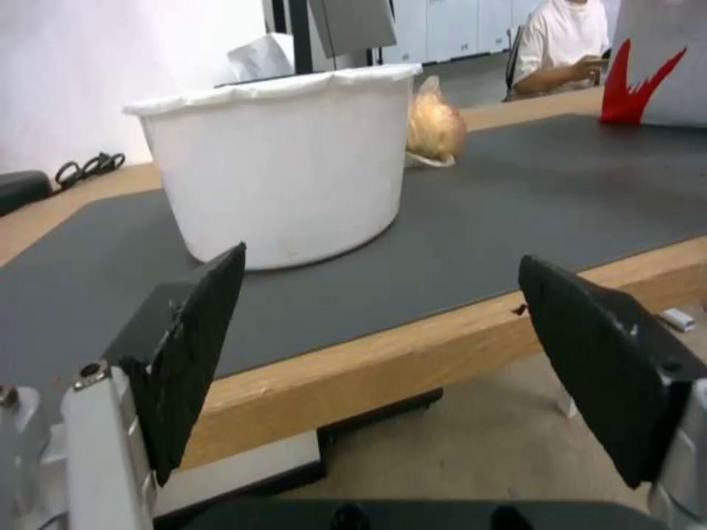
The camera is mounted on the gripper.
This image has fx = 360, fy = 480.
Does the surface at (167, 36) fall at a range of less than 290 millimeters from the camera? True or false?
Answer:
False
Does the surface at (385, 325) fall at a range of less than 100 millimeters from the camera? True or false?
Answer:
False
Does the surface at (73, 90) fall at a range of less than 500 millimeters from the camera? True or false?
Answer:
False
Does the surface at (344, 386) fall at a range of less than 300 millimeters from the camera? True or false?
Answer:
True
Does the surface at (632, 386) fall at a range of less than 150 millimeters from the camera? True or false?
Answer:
True
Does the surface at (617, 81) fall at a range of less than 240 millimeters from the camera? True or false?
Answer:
False
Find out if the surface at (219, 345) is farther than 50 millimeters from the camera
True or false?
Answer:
True
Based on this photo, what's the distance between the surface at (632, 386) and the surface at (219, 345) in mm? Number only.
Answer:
108
